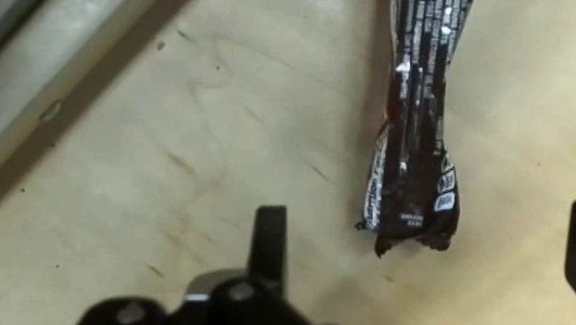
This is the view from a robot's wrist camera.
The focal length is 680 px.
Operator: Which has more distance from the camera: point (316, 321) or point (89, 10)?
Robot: point (316, 321)
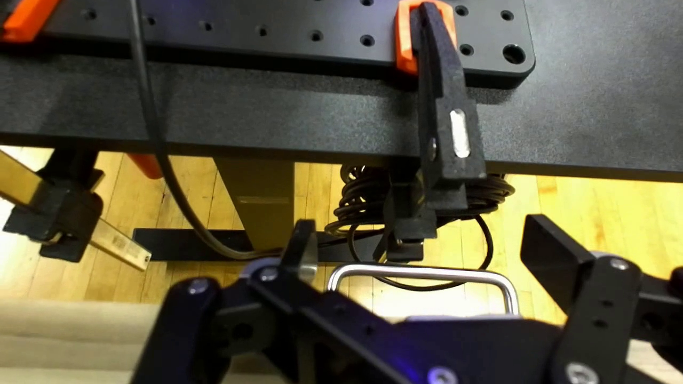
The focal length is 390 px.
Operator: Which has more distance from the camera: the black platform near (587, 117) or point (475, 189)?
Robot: point (475, 189)
